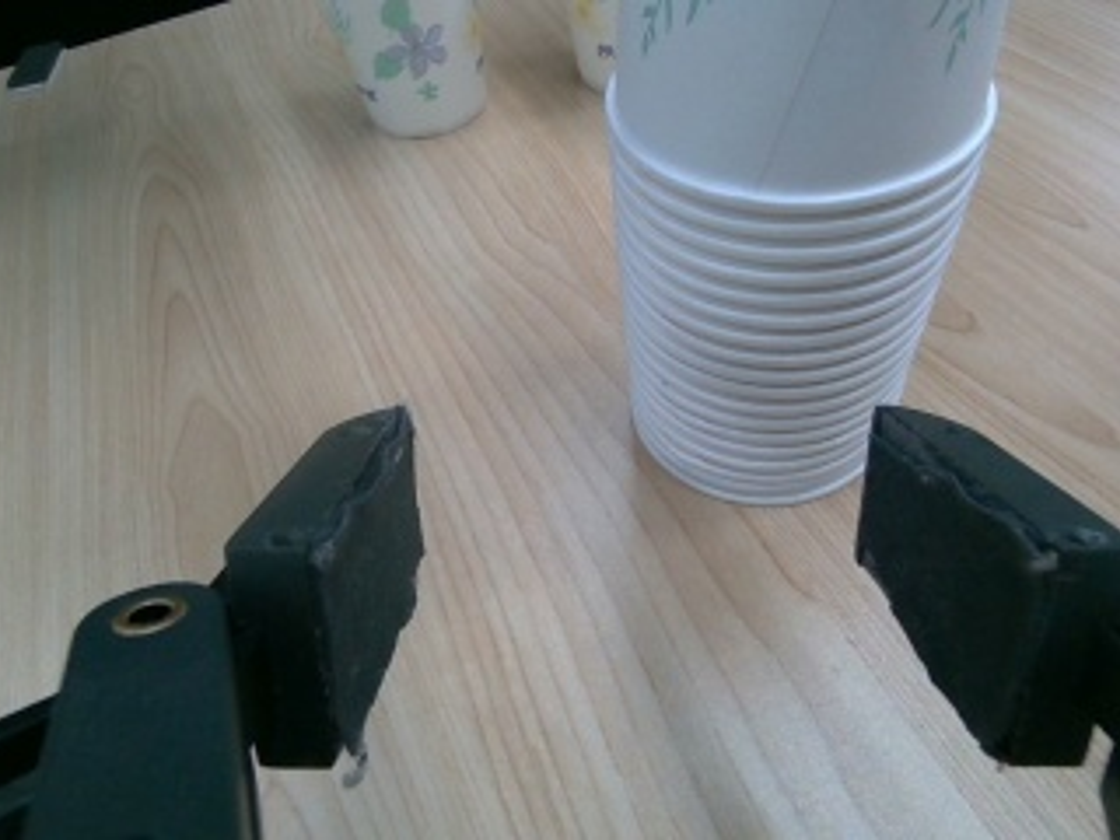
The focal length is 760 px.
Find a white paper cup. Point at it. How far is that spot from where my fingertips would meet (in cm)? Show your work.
Where the fingertips would meet: at (639, 464), depth: about 11.2 cm
White paper cup: at (414, 43), depth: about 29.4 cm
Ahead = object depth - fingertip depth = 29.4 - 11.2 = 18.2 cm
Right of the fingertips: about -7.3 cm
Down from the fingertips: about -15.3 cm
Straight-line distance = sqrt(ahead^2 + right^2 + down^2) = sqrt(18.2^2 + (-7.3)^2 + (-15.3)^2) = 24.9 cm
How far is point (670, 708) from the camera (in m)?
0.17
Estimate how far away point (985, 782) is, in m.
0.15
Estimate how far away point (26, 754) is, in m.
0.06
